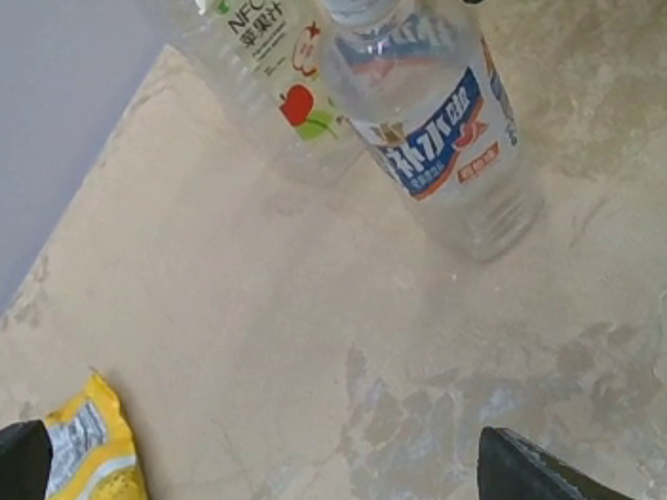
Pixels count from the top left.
Q1. Depth of the point at column 291, row 230 from the viewer?
A1. 51.9 cm

Q2. Ranking the point at column 44, row 80 and the point at column 303, row 147 by distance from the camera, which comes out farther?
A2. The point at column 44, row 80

Q3. I need to know which is nearer the camera, the point at column 574, row 86 or the point at column 130, row 97.
A3. The point at column 574, row 86

